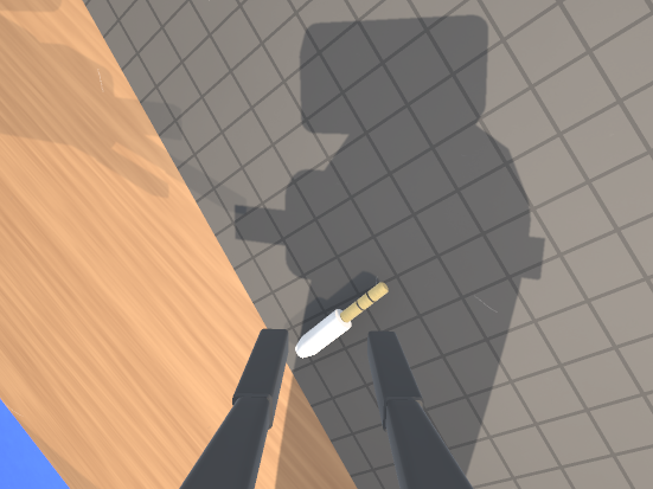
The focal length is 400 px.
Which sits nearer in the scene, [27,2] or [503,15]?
[503,15]

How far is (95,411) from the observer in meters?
0.311

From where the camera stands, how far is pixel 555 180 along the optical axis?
0.172 metres

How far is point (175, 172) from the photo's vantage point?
0.791ft

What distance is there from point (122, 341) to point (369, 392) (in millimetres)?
180

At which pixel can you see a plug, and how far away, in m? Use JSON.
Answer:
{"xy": [337, 323], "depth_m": 0.209}

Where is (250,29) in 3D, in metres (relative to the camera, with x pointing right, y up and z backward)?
(-0.040, 0.113, -0.206)

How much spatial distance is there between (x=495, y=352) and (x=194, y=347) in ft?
0.596

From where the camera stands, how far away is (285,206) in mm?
219

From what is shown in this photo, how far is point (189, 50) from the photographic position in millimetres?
221

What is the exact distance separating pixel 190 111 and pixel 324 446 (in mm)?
213

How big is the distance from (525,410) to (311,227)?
13.9cm

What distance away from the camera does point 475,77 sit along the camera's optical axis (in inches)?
6.86

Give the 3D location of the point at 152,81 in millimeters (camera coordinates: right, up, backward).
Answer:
(-104, 97, -233)

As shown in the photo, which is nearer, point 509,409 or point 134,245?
point 509,409

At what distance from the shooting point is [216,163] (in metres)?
0.229

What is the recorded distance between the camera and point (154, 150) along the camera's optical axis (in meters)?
0.243

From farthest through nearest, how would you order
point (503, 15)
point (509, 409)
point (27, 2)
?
point (27, 2)
point (509, 409)
point (503, 15)
